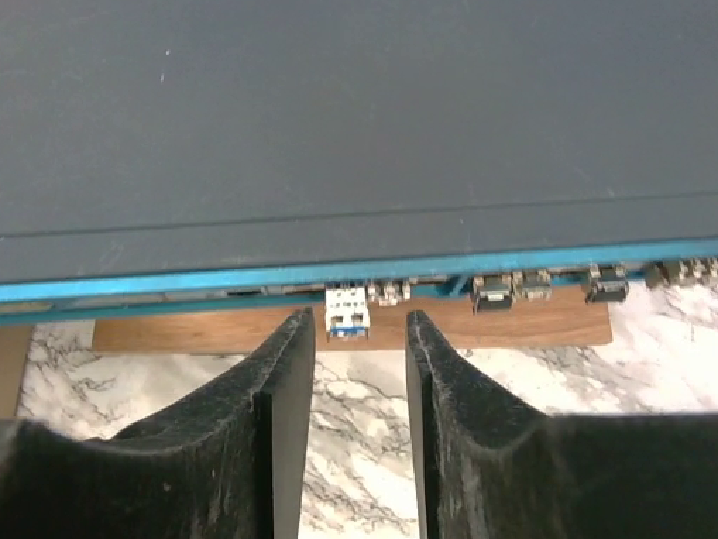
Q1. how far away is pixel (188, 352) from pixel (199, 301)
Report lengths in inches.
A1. 11.4 in

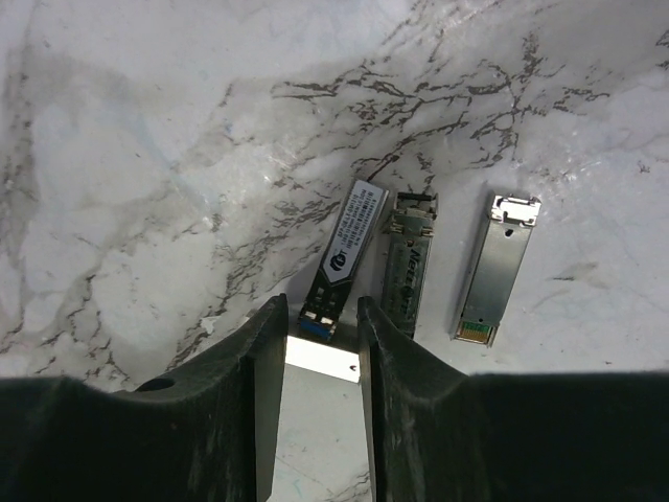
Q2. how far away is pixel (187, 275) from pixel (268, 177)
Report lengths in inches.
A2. 2.1 in

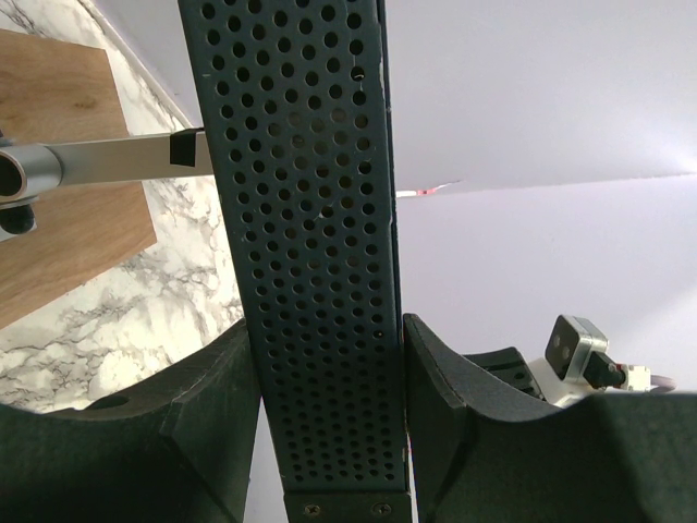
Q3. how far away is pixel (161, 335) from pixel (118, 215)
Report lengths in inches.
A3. 6.8 in

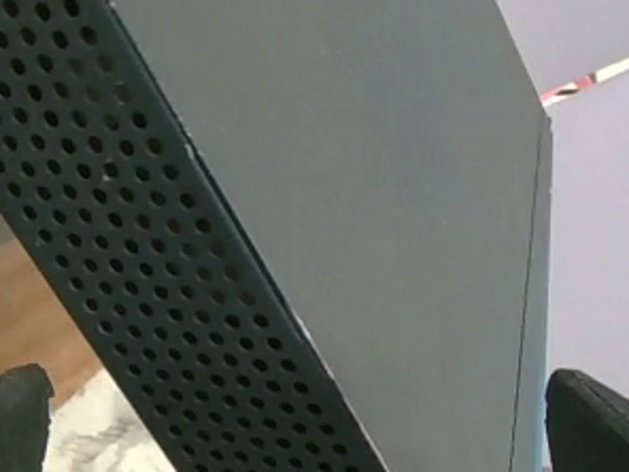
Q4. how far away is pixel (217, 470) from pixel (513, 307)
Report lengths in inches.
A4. 5.9 in

